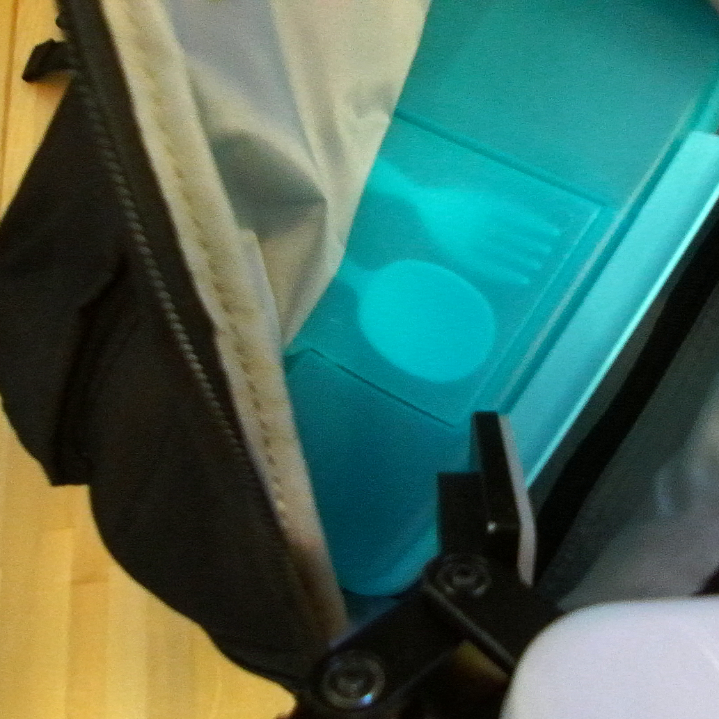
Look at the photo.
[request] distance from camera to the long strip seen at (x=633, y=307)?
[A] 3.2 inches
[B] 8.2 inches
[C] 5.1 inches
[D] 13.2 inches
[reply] B
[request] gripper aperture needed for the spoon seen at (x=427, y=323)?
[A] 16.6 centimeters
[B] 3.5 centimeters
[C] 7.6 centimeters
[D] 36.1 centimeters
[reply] B
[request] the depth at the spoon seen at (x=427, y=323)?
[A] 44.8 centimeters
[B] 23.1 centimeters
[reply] B
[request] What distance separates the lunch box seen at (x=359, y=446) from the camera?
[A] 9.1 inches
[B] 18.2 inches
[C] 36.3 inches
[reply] A
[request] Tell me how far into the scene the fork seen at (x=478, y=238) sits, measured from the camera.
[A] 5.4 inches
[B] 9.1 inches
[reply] B
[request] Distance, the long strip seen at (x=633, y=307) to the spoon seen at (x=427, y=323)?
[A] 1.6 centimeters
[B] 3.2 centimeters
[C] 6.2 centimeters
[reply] C
